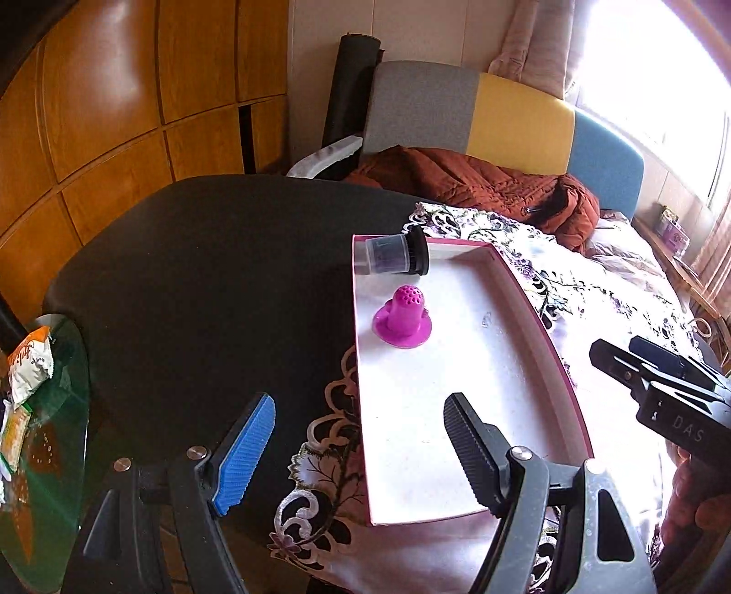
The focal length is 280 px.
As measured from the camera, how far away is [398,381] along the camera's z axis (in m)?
0.231

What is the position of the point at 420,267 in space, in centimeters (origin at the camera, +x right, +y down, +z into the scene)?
(6.7, -5.7, 30.0)

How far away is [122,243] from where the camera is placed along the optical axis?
0.388m

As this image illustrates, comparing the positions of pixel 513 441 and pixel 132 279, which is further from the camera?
pixel 132 279

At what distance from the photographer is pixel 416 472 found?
0.179 m

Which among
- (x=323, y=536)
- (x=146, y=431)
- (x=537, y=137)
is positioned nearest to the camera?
(x=323, y=536)

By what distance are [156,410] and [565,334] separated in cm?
44.8

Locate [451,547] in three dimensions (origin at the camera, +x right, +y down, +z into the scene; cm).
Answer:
(6.4, 15.8, 13.9)

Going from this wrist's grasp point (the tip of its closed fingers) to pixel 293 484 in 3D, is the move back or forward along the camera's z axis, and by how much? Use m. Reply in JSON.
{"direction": "forward", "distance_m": 0.042}

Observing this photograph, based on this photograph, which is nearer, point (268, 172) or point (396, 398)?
point (396, 398)

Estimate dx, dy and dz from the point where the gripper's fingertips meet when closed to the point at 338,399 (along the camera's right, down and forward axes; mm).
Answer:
(-16, 31, 91)

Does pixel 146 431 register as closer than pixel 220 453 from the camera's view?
No

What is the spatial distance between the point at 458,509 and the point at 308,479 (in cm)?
11.1

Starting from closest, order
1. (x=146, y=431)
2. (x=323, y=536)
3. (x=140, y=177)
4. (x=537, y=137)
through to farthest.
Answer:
(x=323, y=536)
(x=146, y=431)
(x=140, y=177)
(x=537, y=137)

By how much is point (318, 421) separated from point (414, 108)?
40.51 inches

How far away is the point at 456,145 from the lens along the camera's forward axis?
0.800 metres

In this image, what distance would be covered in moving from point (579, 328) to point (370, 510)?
33.3cm

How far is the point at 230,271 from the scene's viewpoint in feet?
1.081

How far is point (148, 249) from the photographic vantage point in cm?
37.0

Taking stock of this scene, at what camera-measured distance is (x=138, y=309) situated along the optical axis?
28.1cm

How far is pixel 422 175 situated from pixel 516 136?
17.45 inches

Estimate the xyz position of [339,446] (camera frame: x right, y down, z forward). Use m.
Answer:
(-0.015, 0.095, 0.194)

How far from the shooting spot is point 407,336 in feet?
0.857

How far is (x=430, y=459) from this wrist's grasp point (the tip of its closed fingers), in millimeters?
104

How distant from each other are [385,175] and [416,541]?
0.843m

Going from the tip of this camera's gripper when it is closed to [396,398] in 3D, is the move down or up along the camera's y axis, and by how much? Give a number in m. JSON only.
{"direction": "down", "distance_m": 0.030}

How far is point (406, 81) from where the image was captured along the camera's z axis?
0.729 meters
